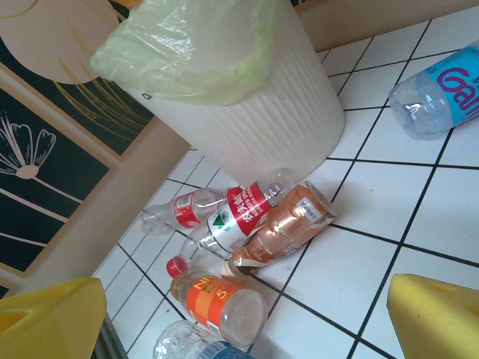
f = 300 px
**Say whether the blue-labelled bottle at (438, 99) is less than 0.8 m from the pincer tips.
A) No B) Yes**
B)

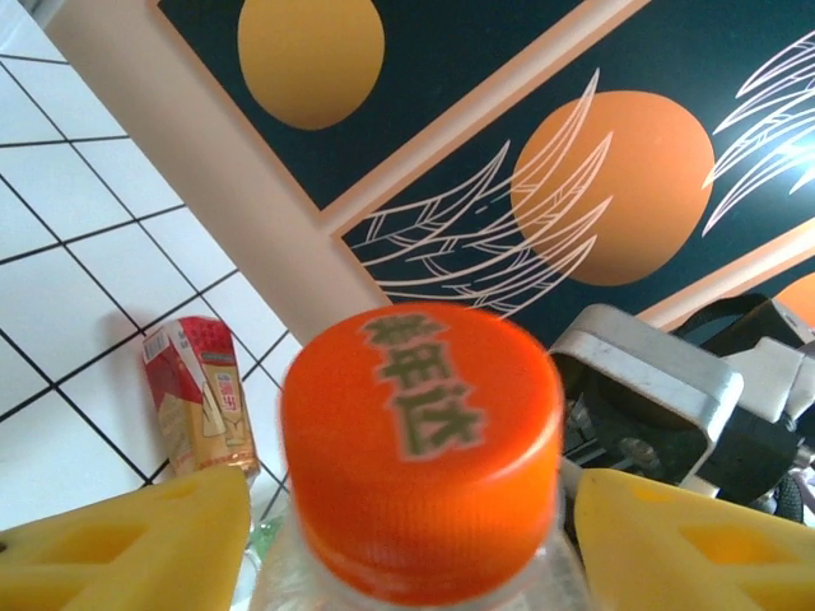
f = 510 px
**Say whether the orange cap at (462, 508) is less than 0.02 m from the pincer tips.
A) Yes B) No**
B)

